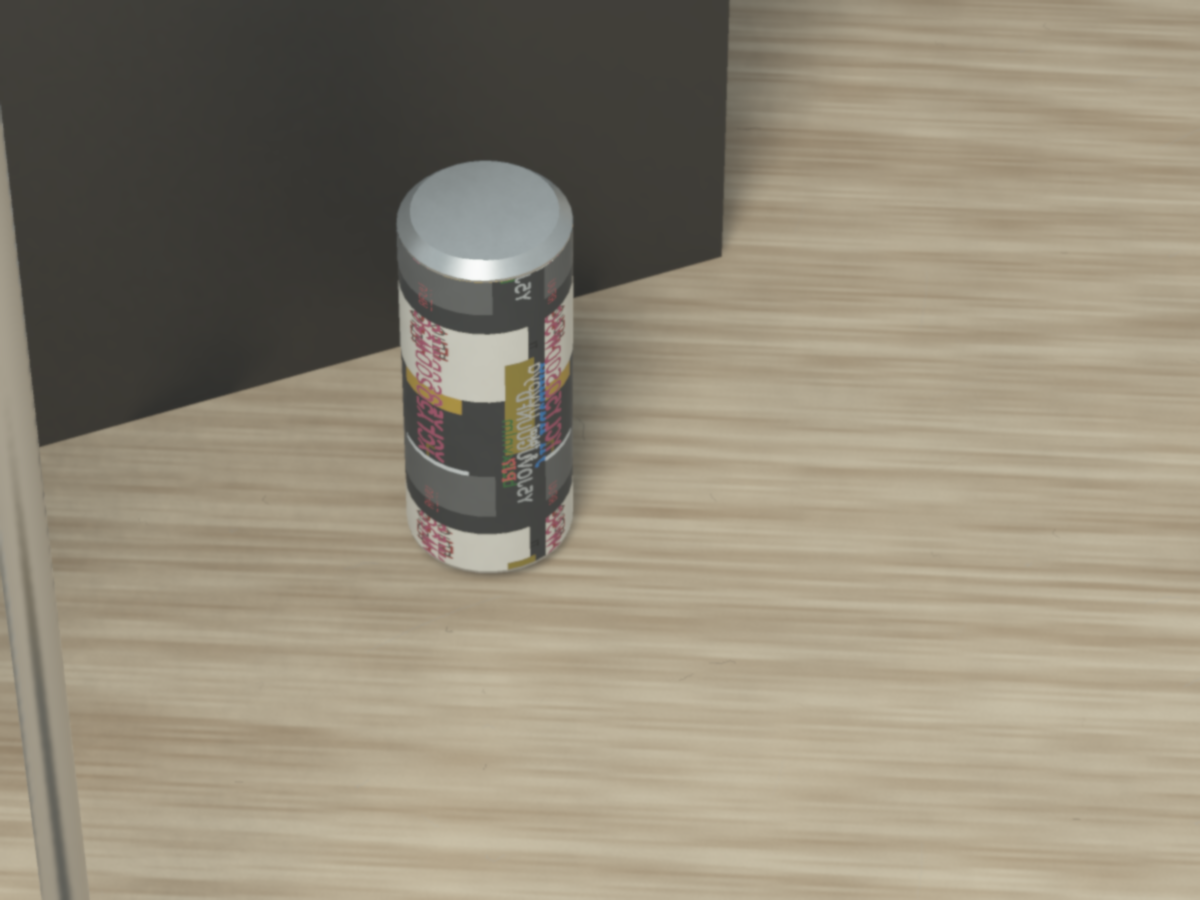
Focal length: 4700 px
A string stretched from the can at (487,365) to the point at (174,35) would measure 0.14 m.
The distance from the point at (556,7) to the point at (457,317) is 0.13 m.
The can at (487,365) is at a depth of 1.42 m.
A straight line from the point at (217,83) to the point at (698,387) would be 0.20 m long.
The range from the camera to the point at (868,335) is 1.57 m.
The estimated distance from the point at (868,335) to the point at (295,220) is 0.20 m.
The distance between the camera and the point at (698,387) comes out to 1.55 m.
